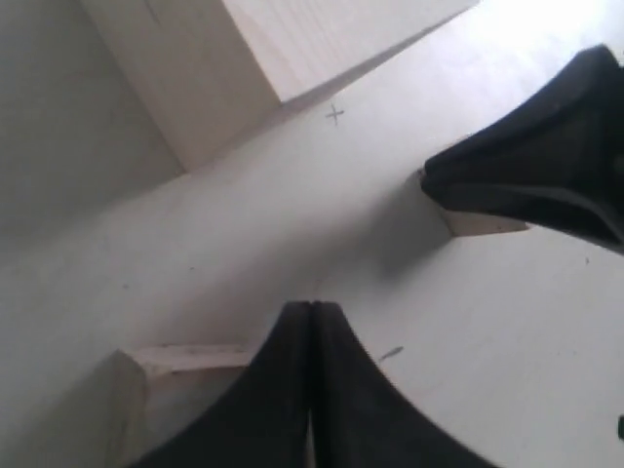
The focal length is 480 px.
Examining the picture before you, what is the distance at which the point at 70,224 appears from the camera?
0.469 ft

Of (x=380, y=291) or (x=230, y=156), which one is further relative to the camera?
(x=380, y=291)

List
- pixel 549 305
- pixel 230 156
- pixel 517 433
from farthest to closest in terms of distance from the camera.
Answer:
pixel 549 305
pixel 517 433
pixel 230 156

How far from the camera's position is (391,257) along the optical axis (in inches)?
7.87

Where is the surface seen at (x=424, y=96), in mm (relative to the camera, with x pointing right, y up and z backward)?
(52, 53, -220)

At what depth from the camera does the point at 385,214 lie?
0.201 metres

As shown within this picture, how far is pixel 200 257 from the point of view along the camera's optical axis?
16.1cm

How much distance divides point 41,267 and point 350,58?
10.4cm

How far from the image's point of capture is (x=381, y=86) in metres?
0.208

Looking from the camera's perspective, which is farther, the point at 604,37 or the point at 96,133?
the point at 604,37

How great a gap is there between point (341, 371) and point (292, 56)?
0.201 feet

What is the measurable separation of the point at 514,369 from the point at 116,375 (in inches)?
6.94

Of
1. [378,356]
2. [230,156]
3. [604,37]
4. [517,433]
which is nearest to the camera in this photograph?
[230,156]

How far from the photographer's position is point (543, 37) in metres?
0.270

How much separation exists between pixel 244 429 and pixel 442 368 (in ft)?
0.520

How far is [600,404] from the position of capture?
0.255 meters

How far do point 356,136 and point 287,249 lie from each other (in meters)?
0.057

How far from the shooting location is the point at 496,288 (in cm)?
22.8

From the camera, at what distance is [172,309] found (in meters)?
0.154

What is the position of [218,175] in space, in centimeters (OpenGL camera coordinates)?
(-3.2, 1.3, -16.7)

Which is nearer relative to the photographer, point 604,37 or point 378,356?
point 378,356

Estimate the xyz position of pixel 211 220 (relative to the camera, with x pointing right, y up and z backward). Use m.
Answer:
(-0.034, -0.003, -0.164)

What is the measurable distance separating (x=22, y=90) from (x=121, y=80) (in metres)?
0.028
